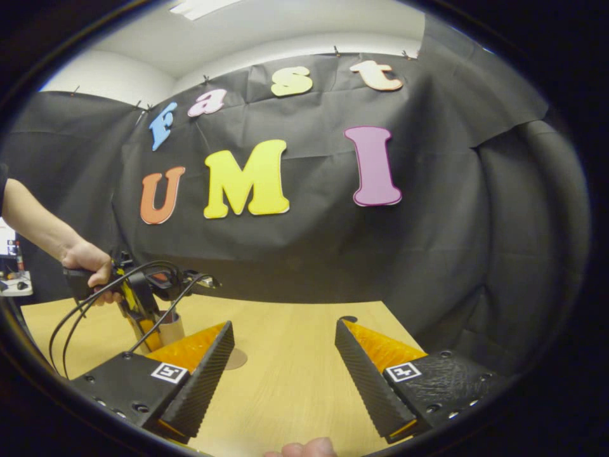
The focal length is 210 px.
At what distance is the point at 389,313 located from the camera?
20.86 inches

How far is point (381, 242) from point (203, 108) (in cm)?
109.2

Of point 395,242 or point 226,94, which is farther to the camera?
point 226,94

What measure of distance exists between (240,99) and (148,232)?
2.894ft

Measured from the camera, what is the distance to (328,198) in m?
0.626

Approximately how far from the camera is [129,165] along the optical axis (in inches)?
34.23

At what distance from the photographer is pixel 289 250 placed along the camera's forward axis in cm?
66.0

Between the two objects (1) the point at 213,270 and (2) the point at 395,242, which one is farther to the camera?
(1) the point at 213,270

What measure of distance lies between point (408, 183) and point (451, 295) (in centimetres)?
45.5

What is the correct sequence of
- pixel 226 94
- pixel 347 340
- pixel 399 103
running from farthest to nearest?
pixel 226 94 → pixel 399 103 → pixel 347 340

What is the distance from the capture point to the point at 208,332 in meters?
0.110

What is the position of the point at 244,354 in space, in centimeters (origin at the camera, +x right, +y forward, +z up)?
(-12.4, 34.5, -30.9)

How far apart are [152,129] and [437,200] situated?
156.7 cm

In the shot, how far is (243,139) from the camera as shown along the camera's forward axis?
0.736 metres

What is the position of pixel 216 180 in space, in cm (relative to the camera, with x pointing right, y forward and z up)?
(-35.3, 74.4, 22.3)

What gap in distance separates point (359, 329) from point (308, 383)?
263mm

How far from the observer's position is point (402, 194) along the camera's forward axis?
0.580 metres

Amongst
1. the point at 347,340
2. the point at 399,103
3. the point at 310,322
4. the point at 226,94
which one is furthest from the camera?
the point at 226,94

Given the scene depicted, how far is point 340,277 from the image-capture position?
2.105 feet

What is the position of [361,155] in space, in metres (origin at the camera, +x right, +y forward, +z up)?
(0.188, 0.599, 0.267)

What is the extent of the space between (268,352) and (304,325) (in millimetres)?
162

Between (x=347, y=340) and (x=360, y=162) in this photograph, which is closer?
(x=347, y=340)

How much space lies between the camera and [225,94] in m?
0.781
